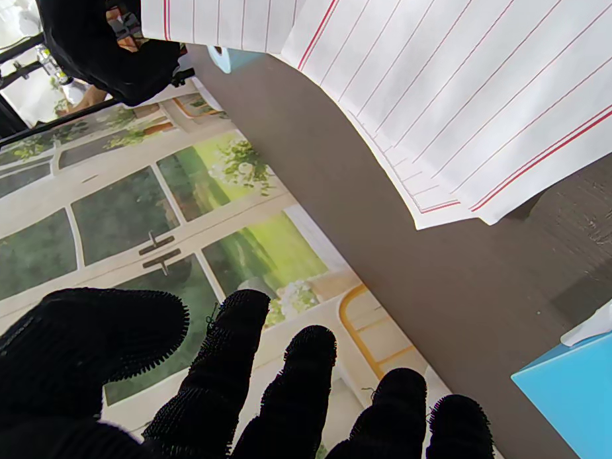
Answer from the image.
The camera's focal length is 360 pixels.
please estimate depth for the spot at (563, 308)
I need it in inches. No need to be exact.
approx. 10 in
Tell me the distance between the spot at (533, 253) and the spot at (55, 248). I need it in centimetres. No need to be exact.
approx. 74 cm
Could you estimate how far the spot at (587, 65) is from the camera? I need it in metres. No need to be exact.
approx. 0.18 m
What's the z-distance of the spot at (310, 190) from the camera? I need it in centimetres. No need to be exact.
approx. 61 cm
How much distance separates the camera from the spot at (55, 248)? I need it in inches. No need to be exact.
approx. 25 in
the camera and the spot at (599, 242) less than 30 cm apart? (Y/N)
Y
